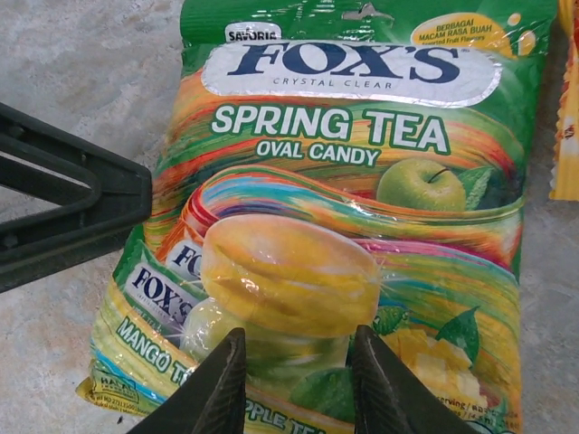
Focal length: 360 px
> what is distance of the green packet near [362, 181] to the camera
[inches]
4 inches
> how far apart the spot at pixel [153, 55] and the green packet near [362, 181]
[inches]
5 inches
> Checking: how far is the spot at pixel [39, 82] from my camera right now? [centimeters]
19 centimeters
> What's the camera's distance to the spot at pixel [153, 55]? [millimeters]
172 millimeters
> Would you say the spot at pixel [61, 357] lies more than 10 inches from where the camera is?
no
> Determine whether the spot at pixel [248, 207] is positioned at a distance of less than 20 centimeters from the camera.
yes
